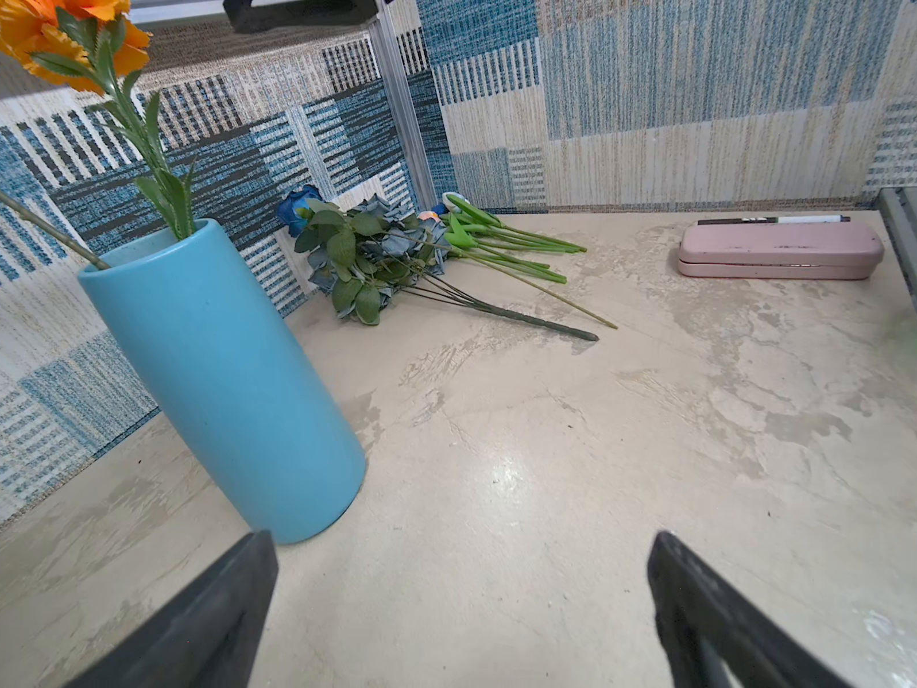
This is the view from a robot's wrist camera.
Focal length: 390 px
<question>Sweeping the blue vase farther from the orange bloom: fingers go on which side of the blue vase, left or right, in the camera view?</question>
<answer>left</answer>
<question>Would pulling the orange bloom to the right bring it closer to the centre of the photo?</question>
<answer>yes</answer>
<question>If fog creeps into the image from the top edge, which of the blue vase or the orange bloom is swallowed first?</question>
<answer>the orange bloom</answer>
